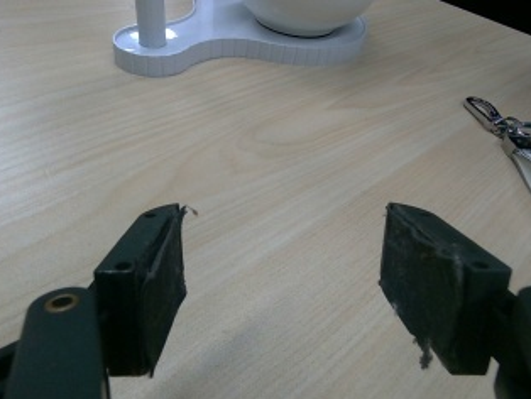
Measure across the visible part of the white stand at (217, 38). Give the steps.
Real span ~ 21.4 cm
Opposite edges: (114, 38), (364, 38)
Span in the image = 364 - 114 = 250 px
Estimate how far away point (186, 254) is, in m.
0.163
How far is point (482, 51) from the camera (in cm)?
38.5
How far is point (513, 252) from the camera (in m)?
0.189
